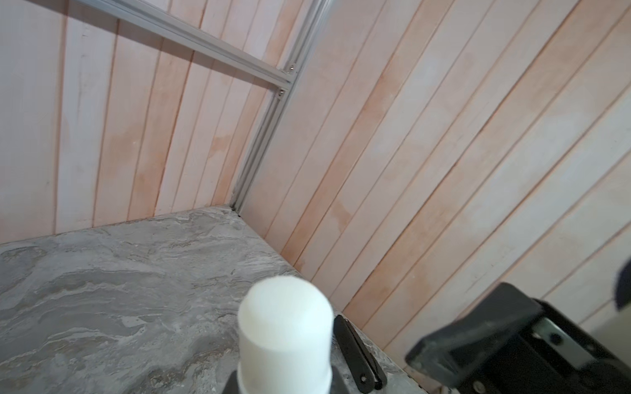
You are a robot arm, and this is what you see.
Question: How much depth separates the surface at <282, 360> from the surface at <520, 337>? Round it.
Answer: 4 inches.

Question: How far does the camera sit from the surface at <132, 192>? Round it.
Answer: 22 inches.

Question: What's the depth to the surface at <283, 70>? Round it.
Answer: 29 inches.

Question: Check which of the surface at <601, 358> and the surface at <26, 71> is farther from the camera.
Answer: The surface at <26, 71>.

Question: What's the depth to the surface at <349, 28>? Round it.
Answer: 28 inches.

